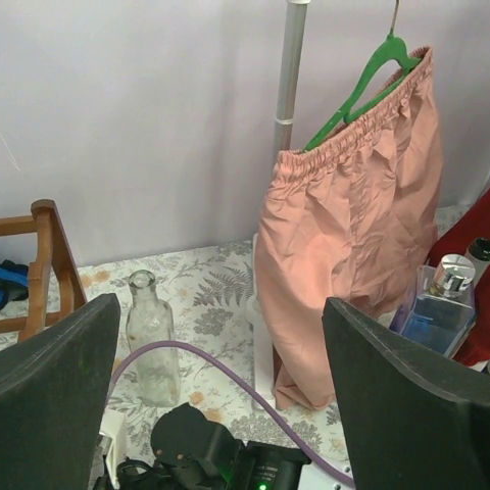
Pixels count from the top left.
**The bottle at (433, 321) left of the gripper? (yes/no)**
No

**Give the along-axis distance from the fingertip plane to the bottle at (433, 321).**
About 16.0 centimetres

